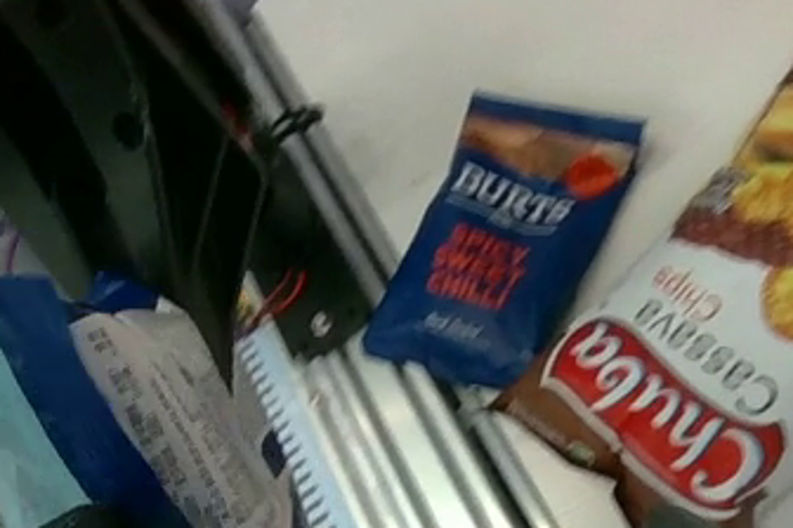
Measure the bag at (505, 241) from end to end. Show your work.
Real size ≈ 19.0 cm
Endpoints: (442, 379), (565, 111)
Size in pixels = √((565 - 442)² + (379 - 111)²) = 295 px
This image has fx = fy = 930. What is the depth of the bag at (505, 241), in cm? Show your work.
Depth = focal length · real size / size in pixels = 930 · 19.0 / 295 = 59.9 cm
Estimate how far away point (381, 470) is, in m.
0.597
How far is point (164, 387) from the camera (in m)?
0.149
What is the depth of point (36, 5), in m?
0.205
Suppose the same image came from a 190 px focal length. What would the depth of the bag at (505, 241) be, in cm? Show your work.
Depth = focal length · real size / size in pixels = 190 · 19.0 / 295 = 12.2 cm
